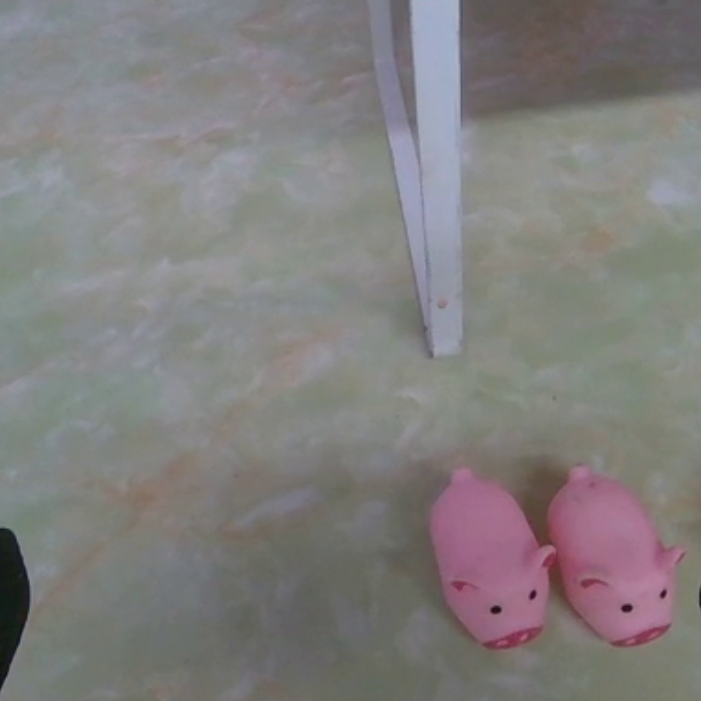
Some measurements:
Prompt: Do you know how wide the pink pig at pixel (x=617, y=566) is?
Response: Looks like 0.032 meters.

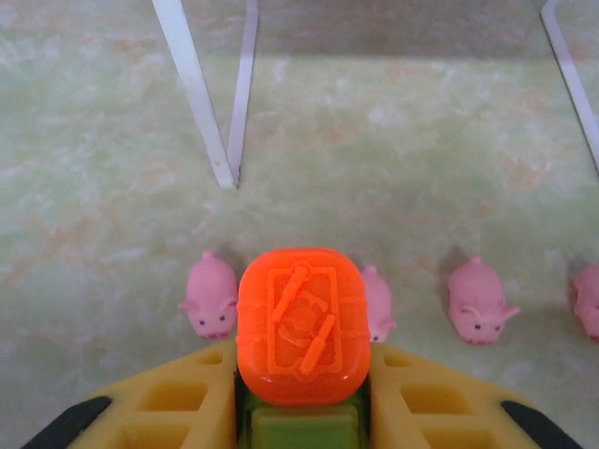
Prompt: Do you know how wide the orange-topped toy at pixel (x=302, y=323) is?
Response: Looks like 0.023 meters.

